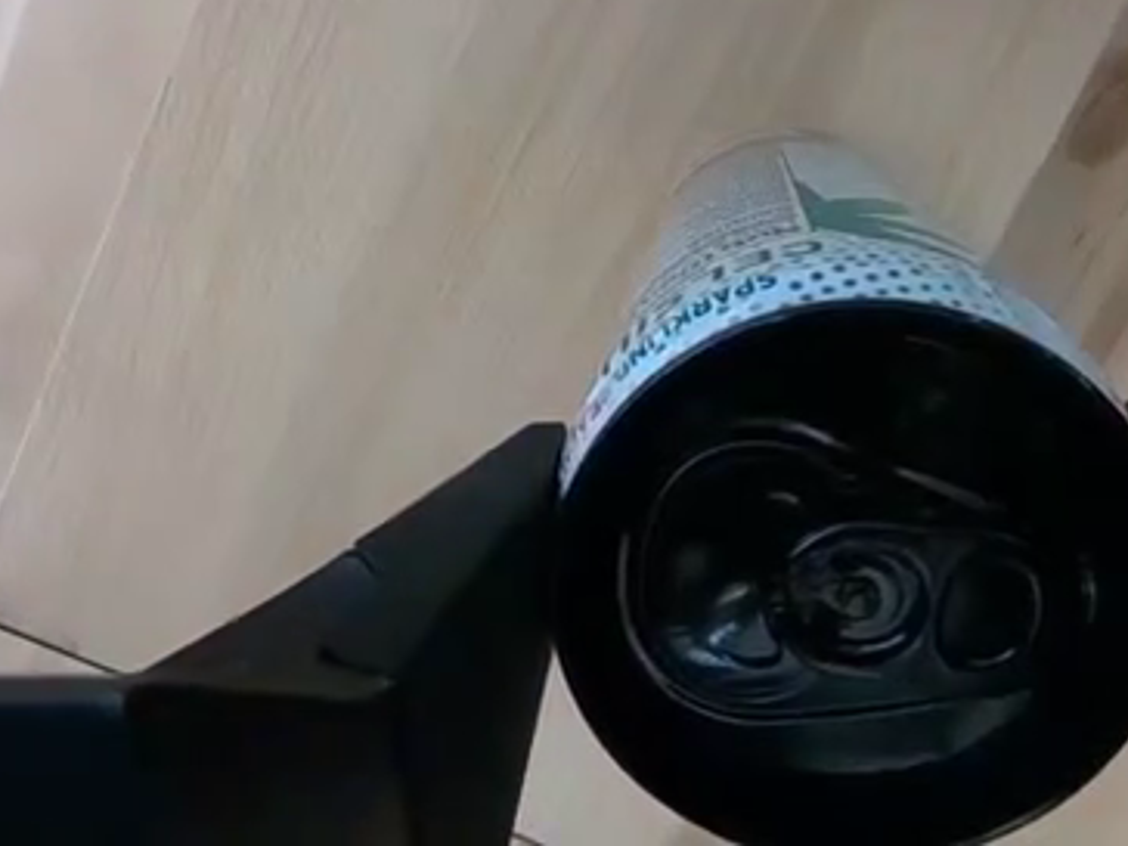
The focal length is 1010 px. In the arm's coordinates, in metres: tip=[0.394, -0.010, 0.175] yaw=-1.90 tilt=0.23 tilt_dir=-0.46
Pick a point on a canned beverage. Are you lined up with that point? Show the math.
Canned beverage: pixel (859, 571)
Going straight down, the gripper lands at: (783, 471)
Offset right in the picture: about 0.004 m
Offset up in the picture: about -0.004 m
Picture right, in the arm's axes = (cos(yaw), sin(yaw)) = (cos(-1.90), sin(-1.90)) = (-0.323, -0.946)
Picture up, in the arm's axes = (-sin(yaw), cos(yaw)) = (0.946, -0.323)
Move = offset right * picture right + offset up * picture up = 0.004 * (-0.323, -0.946) + (-0.004) * (0.946, -0.323) = (-0.005, -0.002) m
Goal = tip + move = (0.394, -0.010) + (-0.005, -0.002) = (0.389, -0.012) m
Length of the move = sqrt((-0.005)^2 + (-0.002)^2) = 0.005 m
Lined up (within 0.02 m)? 0.005 < 0.02, so yes
